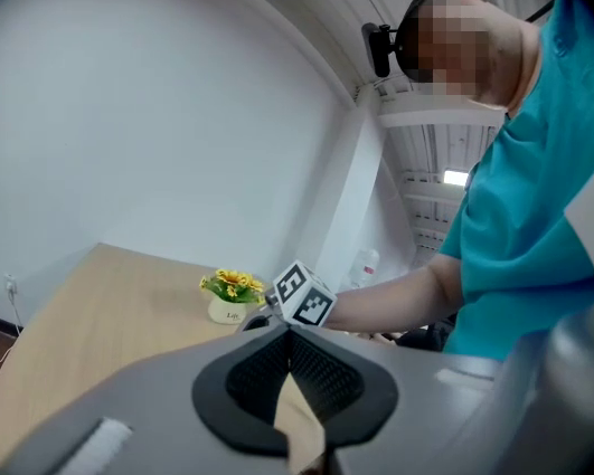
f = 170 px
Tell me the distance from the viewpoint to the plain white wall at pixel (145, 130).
I'd say 56.1 cm.

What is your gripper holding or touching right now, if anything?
Nothing

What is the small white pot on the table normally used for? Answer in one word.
Planting

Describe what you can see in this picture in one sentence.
A person in a teal shirt with a device strapped to their head stands by a wooden table with a small pot of yellow flowers, near a cube with black-and-white markers, in a white-walled room.

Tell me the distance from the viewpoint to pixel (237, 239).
Estimated at 104.6 cm.

